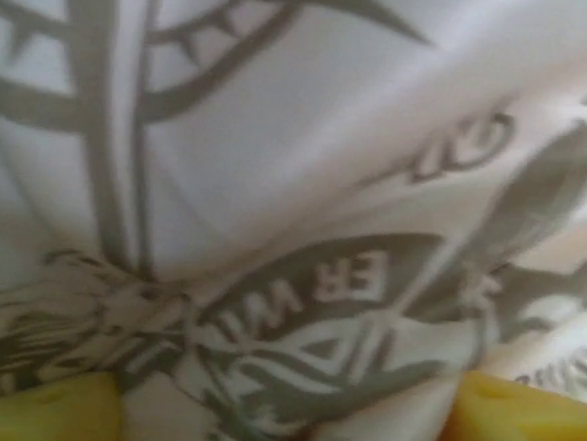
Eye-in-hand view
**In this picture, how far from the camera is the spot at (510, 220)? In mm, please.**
Maybe 75 mm.

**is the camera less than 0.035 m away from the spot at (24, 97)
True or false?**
False

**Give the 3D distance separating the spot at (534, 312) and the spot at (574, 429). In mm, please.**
The distance is about 17 mm.

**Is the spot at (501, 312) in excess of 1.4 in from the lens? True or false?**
True

